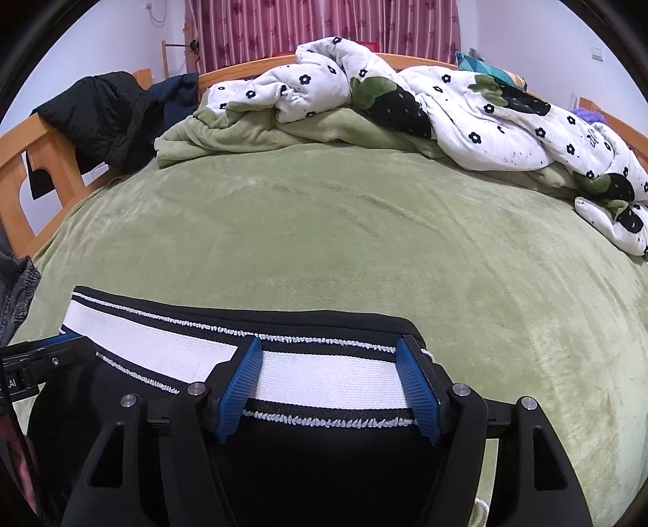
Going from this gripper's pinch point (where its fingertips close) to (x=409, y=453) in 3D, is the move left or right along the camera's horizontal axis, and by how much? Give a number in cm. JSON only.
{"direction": "right", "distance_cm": 3.4}

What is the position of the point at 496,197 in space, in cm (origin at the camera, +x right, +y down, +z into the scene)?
(29.1, -13.7, 34.8)

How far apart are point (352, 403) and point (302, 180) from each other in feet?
1.135

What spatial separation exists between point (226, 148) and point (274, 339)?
564 mm

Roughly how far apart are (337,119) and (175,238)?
404mm

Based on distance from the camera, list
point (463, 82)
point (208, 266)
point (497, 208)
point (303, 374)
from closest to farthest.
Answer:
1. point (303, 374)
2. point (208, 266)
3. point (497, 208)
4. point (463, 82)

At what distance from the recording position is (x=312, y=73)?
40.1cm

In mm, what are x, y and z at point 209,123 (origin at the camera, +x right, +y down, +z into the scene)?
(-301, -387, 494)

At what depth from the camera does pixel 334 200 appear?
324 millimetres

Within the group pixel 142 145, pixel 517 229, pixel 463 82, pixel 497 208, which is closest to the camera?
pixel 517 229

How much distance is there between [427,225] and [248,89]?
49.5 cm

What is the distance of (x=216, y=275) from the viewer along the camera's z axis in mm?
237

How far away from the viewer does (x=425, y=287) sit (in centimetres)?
21.6

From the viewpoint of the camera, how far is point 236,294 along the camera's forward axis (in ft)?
0.716

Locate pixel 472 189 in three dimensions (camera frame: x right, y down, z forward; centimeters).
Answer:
(24.6, -14.8, 36.0)

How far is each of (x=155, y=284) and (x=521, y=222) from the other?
504 millimetres

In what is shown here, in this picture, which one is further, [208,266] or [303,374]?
[208,266]

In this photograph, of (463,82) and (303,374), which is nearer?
(303,374)

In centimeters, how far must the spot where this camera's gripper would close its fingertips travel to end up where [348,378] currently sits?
2.4

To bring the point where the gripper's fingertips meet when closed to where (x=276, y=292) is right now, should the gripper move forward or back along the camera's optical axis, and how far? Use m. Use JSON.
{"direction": "forward", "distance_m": 0.090}

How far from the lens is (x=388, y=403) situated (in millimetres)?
100

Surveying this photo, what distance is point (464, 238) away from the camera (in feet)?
0.872

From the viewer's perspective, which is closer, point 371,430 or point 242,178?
point 371,430

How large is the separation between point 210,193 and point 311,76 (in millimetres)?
324

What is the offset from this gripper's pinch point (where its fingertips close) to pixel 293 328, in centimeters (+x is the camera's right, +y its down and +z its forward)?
(-2.0, -0.8, 0.3)

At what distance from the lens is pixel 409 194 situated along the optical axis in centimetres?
33.3

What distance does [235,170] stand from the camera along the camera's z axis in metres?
0.439
